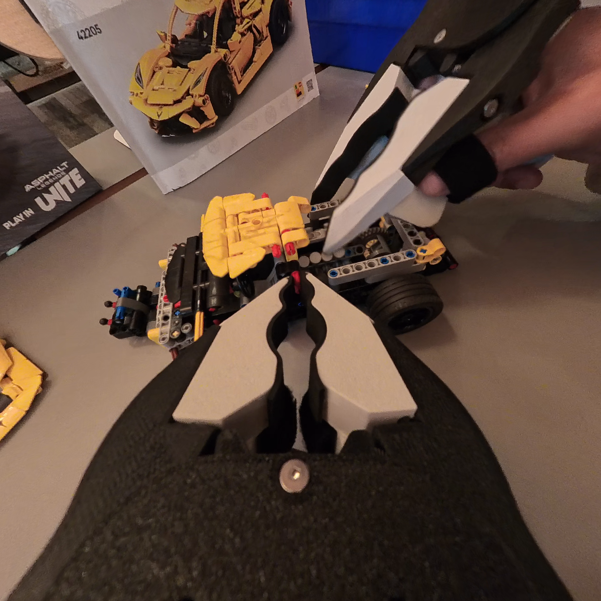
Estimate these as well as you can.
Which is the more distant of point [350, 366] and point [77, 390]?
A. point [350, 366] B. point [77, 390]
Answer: B.
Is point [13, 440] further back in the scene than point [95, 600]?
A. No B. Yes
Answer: B.
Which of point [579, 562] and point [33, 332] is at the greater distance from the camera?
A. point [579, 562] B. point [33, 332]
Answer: B.
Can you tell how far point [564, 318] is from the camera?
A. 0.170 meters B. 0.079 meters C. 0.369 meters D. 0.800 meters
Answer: A.
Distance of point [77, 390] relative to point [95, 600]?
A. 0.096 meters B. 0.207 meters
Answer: B.
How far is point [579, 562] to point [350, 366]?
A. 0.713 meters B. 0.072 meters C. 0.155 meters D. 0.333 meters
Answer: C.
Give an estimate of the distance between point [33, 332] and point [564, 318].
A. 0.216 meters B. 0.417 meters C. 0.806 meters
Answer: B.
